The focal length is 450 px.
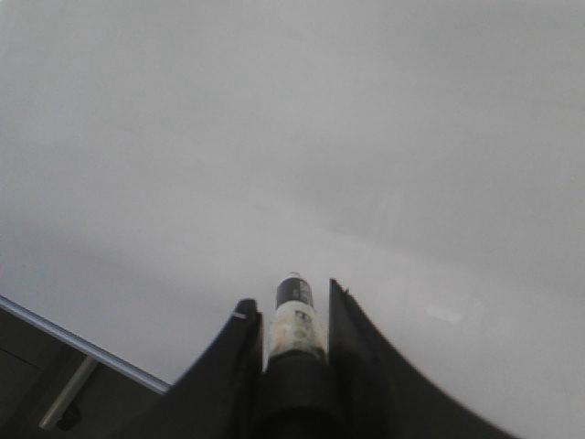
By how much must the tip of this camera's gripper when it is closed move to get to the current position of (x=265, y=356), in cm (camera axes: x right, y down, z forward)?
(-1.1, 1.9, 4.1)

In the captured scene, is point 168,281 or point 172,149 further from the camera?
point 168,281

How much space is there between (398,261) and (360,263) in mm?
23

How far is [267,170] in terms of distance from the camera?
10.95 inches

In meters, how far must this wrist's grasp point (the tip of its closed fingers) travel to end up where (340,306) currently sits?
0.014

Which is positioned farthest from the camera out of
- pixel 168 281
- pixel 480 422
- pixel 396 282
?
pixel 168 281

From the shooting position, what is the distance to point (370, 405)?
6.9 cm

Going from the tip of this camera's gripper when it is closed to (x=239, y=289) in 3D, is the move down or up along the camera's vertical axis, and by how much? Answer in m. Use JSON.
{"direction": "down", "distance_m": 0.027}

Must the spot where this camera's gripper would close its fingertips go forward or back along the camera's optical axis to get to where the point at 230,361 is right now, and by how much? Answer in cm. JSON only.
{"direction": "back", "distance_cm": 3.5}

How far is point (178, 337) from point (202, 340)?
0.084 ft

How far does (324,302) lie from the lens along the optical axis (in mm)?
296

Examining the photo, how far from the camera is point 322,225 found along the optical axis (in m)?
0.273

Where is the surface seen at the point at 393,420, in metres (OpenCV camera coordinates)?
(0.015, 0.030, 0.063)

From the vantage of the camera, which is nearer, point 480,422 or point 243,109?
point 480,422

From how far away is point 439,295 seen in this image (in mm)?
254

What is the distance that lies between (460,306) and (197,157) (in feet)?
0.610

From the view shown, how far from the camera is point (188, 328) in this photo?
1.222 feet

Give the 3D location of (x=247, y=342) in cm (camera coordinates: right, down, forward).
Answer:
(-0.8, 2.6, 8.9)

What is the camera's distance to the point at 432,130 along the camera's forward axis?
22.3 cm

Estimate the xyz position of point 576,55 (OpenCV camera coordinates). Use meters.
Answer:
(0.118, -0.063, 0.186)

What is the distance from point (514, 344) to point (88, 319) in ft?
1.219

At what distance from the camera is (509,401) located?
0.259 metres

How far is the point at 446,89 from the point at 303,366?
17.3 centimetres

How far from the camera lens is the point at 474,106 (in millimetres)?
211

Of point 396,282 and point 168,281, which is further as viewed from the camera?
point 168,281

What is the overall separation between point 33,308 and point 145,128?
0.289m

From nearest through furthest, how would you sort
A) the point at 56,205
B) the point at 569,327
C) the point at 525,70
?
1. the point at 525,70
2. the point at 569,327
3. the point at 56,205
